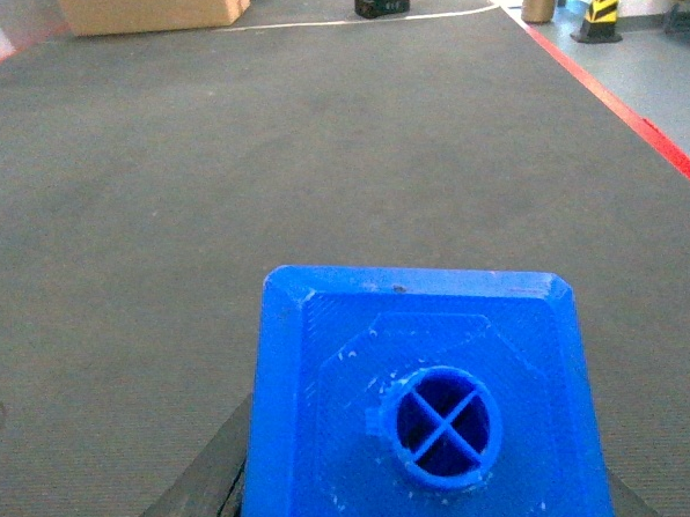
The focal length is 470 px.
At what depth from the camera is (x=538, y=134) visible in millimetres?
640

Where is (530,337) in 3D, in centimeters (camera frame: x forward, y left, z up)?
(6.6, -2.7, -1.1)

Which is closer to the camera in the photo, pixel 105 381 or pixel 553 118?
pixel 105 381

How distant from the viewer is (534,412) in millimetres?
63

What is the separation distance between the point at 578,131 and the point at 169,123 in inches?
24.57

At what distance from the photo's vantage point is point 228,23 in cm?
129.6

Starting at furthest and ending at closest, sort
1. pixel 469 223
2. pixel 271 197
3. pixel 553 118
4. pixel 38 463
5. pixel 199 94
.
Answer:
pixel 199 94
pixel 553 118
pixel 271 197
pixel 469 223
pixel 38 463

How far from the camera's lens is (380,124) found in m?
0.705

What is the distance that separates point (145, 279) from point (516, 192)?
15.84 inches

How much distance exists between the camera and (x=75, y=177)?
2.091 ft

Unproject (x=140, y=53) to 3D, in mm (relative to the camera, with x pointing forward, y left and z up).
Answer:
(1135, 486, 489)

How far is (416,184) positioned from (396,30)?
73.6cm

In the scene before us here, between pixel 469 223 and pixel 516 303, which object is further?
pixel 469 223

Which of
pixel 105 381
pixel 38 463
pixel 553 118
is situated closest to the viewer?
pixel 38 463

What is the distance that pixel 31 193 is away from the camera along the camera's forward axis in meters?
0.613

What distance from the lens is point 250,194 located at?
0.563 meters

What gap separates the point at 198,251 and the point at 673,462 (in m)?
0.423

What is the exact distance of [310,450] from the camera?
61mm

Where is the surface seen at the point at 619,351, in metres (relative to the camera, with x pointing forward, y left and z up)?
(0.334, -0.202, -0.068)

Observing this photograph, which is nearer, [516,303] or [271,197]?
[516,303]

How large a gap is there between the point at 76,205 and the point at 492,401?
2.056ft

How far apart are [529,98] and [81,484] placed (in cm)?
76.0

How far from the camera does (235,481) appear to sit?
64 millimetres
